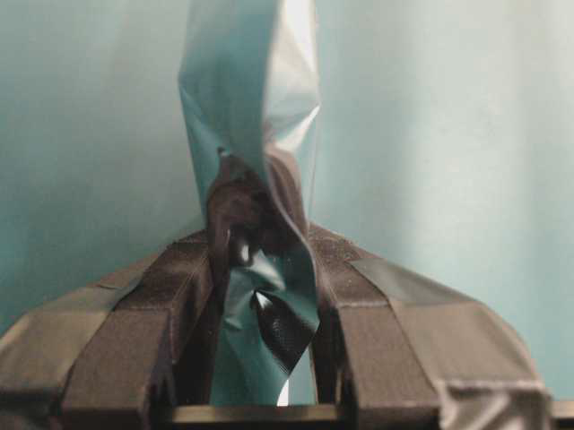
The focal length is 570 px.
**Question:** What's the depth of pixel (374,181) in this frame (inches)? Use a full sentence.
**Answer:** The distance from the camera to pixel (374,181) is 6.7 in.

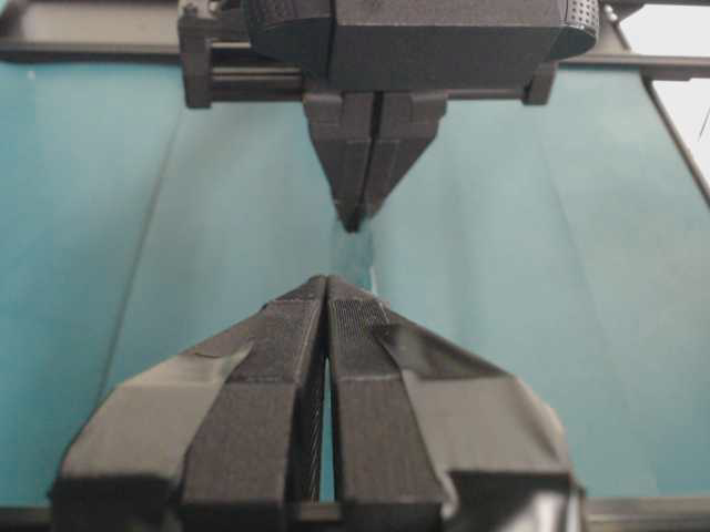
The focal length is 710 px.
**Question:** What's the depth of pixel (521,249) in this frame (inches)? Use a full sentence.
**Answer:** The distance from the camera to pixel (521,249) is 19.6 in.

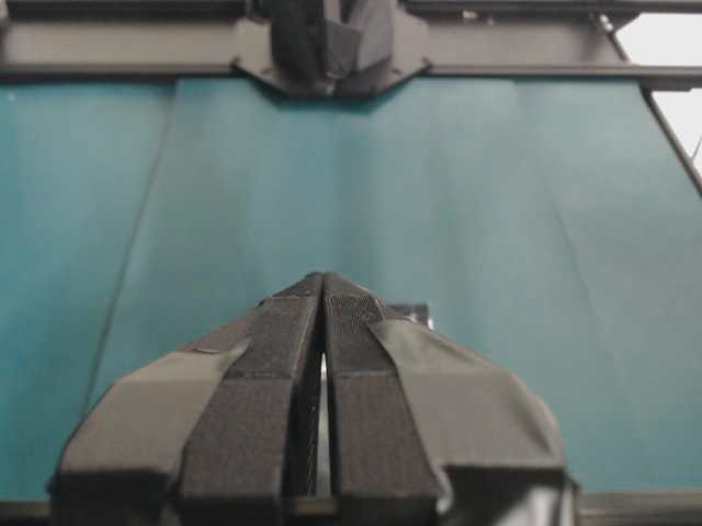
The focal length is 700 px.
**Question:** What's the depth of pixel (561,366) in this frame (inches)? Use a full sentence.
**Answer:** The distance from the camera to pixel (561,366) is 14.6 in.

